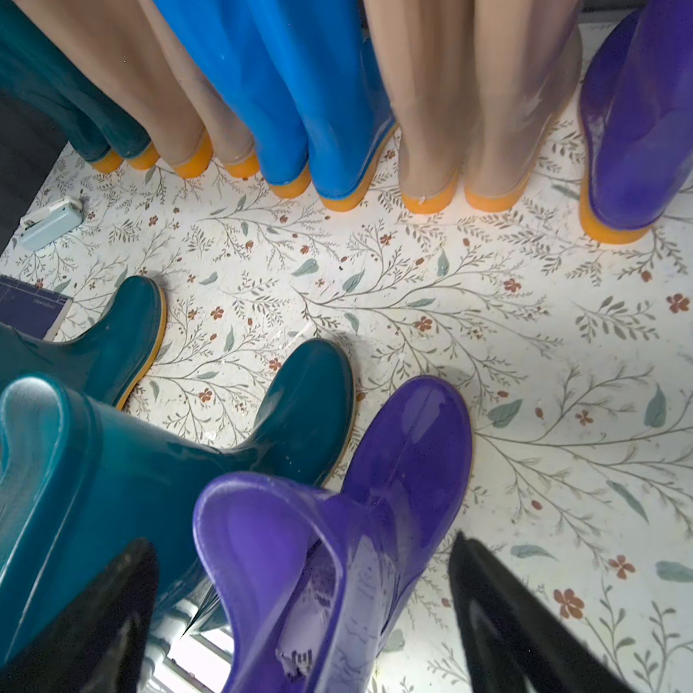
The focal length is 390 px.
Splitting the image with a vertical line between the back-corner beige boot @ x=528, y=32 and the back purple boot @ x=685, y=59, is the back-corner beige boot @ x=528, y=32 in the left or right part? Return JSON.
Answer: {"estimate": "left"}
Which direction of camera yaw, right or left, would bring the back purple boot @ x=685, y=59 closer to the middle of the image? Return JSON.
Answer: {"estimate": "right"}
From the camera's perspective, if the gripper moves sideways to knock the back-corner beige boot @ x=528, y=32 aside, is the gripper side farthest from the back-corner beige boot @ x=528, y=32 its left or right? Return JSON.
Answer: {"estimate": "left"}
